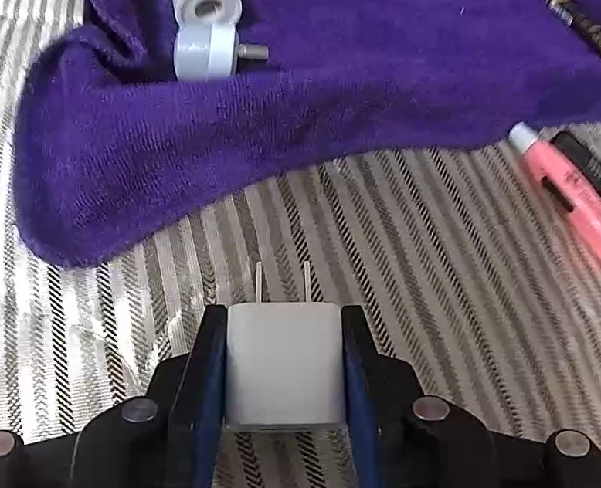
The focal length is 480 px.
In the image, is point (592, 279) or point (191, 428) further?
point (592, 279)

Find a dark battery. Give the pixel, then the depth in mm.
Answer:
(589,29), 246 mm

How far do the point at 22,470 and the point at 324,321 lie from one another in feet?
0.234

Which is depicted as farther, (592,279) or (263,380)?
(592,279)

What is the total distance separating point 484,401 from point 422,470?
0.071m

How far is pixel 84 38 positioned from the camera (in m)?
0.125

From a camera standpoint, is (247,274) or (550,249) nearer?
(247,274)

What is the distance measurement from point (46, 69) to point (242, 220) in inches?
3.11

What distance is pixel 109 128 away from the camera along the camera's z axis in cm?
12.2

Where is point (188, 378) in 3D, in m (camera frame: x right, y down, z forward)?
(-0.022, 0.027, 0.089)

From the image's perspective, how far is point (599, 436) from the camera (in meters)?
0.130

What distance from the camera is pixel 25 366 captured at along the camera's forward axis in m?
0.118

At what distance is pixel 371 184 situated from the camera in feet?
0.552

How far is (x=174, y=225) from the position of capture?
0.148 m

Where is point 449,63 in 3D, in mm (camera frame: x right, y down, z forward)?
(53, -62, 153)

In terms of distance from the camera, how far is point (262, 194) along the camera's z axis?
15.8 centimetres

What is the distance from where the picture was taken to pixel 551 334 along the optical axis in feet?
0.485

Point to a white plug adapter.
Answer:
(282,361)

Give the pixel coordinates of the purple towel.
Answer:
(368,66)

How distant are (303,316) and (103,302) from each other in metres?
0.063
